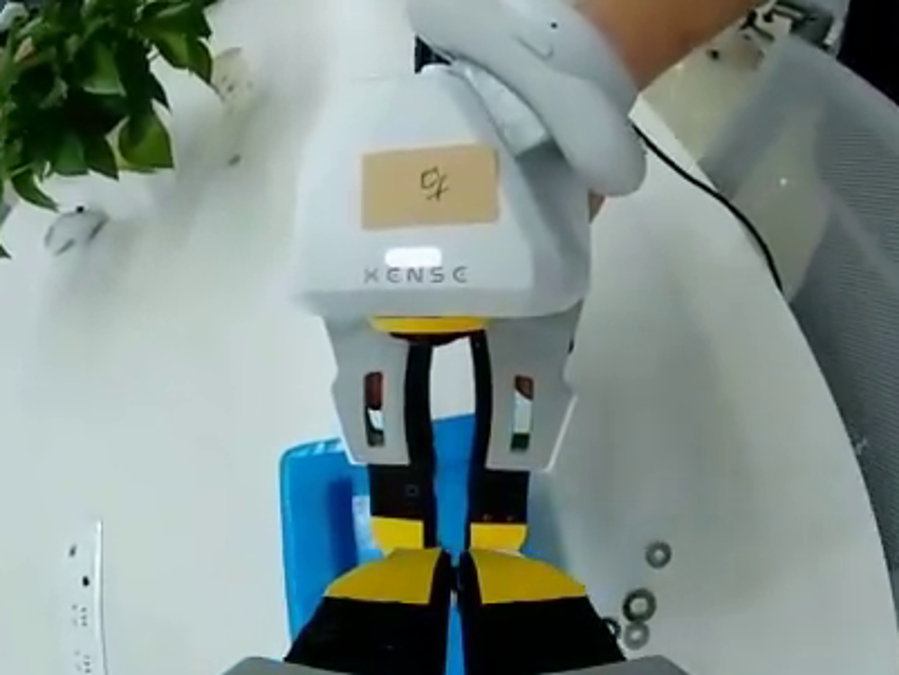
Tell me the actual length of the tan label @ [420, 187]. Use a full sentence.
The length of the tan label @ [420, 187] is about 0.025 meters.
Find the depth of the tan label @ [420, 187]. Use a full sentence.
The tan label @ [420, 187] has a depth from the camera of 0.086 meters.
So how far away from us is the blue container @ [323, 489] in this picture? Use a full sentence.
Measured from the camera, the blue container @ [323, 489] is 0.271 meters away.
